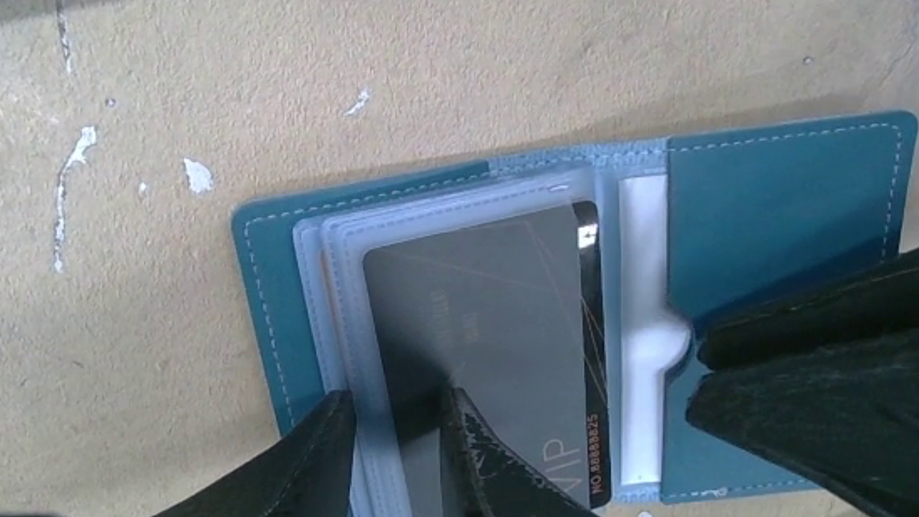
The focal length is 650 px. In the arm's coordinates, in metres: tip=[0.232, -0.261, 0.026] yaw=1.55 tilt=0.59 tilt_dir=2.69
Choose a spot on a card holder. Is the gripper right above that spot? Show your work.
Card holder: at (775, 204)
Where the gripper would land: (393, 397)
Offset right in the picture ≈ 0.092 m
Offset up in the picture ≈ 0.043 m
Picture right, in the arm's axes = (cos(yaw), sin(yaw)) = (cos(1.55), sin(1.55)) = (0.021, 1.000)
Picture up, in the arm's axes = (-sin(yaw), cos(yaw)) = (-1.000, 0.021)
Move = offset right × picture right + offset up × picture up = 0.092 × (0.021, 1.000) + 0.043 × (-1.000, 0.021) = (-0.041, 0.093) m
New position = tip + move = (0.232, -0.261) + (-0.041, 0.093) = (0.191, -0.168) m
Distance to move = √((-0.041)² + 0.093²) = 0.102 m
Lined up (within 0.02 m)? 0.102 ≥ 0.02, so no
